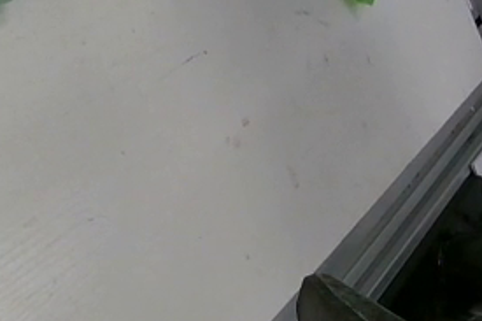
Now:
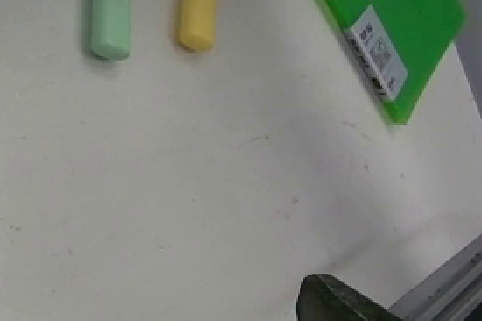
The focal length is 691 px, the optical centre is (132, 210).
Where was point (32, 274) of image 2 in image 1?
out of view
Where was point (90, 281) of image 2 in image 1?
[8, 283]
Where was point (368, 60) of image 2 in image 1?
out of view
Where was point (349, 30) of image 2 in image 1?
out of view
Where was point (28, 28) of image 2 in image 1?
out of view
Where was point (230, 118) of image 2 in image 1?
[157, 40]
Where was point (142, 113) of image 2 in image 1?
[45, 60]
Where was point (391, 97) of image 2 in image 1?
out of view
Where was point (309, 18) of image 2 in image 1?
out of view
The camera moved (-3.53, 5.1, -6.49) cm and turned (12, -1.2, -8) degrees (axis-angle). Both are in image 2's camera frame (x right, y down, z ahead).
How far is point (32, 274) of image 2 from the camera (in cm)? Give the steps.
In image 1: out of view, so can't triangulate
Estimated depth: about 34.0 cm
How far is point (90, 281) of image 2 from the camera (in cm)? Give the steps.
In image 1: (8, 283)
Lens distortion: small
Without the rotation = (8, 283) rotated by (-12, 1.2, 8) degrees = (-2, 416)
Parallax in y = 416 - 281 = 135 px
Pixels from centre = 416 - 210 = 206 px
Depth = (focal length * move down - pixels from centre * move ahead) / parallax = (691 * 5.1 - 206 * (-6.49)) / 135 = (3524.1 - (-1336.94)) / 135 = 4861.04 / 135 = 36.0 cm
